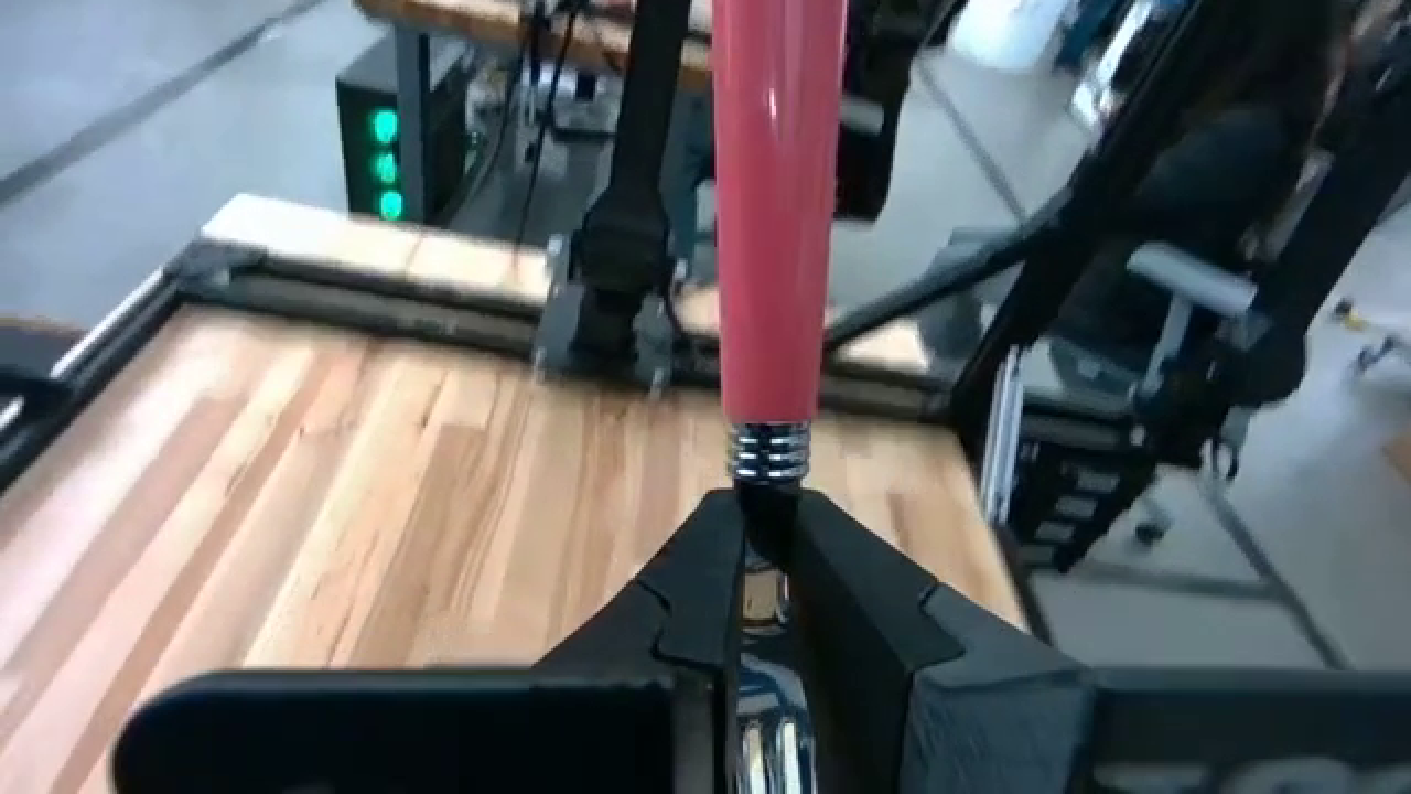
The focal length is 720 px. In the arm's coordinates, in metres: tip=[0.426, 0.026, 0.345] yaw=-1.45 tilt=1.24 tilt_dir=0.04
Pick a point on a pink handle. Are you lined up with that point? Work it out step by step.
Pink handle: at (777, 36)
Going straight down, the gripper lands at: (776, 527)
Error right in the picture ~ -0.016 m
Error up in the picture ~ 0.015 m
Picture right, in the arm's axes = (cos(yaw), sin(yaw)) = (cos(-1.45), sin(-1.45)) = (0.121, -0.993)
Picture up, in the arm's axes = (-sin(yaw), cos(yaw)) = (0.993, 0.121)
Move = error right * picture right + error up * picture up = -0.016 * (0.121, -0.993) + 0.015 * (0.993, 0.121) = (0.013, 0.018) m
New position = tip + move = (0.426, 0.026) + (0.013, 0.018) = (0.439, 0.044) m
Distance to move = sqrt(0.013**2 + 0.018**2) = 0.022 m
Lined up (within 0.02 m)? 0.022 >= 0.02, so no
